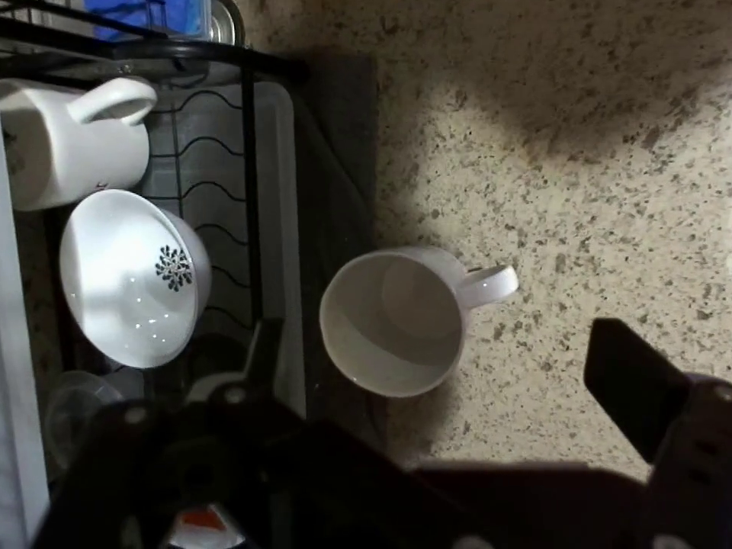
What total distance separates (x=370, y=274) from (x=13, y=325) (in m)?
0.255

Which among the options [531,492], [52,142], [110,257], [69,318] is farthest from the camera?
[69,318]

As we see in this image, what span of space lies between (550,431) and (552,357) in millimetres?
65

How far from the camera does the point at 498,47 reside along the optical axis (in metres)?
0.419

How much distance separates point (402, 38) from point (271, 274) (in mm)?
216

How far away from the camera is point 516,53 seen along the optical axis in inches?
16.39

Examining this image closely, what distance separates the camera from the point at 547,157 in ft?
1.388

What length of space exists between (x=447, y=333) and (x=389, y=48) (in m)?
0.233

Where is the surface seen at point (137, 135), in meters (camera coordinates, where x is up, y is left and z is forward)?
(0.119, 0.195, 0.466)

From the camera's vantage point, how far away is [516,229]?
0.442 m

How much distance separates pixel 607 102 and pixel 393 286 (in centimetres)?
21.0

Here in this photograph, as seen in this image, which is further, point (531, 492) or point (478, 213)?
point (478, 213)

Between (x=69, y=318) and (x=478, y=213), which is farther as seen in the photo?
(x=69, y=318)

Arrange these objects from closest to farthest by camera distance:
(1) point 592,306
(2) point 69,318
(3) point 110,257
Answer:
(1) point 592,306, (3) point 110,257, (2) point 69,318

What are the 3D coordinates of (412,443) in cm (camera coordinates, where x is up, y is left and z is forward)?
(-15.6, -4.3, 52.0)

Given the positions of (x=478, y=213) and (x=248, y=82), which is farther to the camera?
(x=478, y=213)

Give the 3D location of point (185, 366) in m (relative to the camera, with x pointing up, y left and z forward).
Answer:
(-0.087, 0.171, 0.520)

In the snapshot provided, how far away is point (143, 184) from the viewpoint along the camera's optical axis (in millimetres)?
494

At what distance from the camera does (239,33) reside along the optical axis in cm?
49.1

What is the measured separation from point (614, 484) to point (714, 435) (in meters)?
0.020

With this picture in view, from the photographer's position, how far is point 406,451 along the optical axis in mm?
524

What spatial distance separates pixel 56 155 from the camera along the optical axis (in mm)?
392

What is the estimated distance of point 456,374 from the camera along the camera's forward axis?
48.9 centimetres
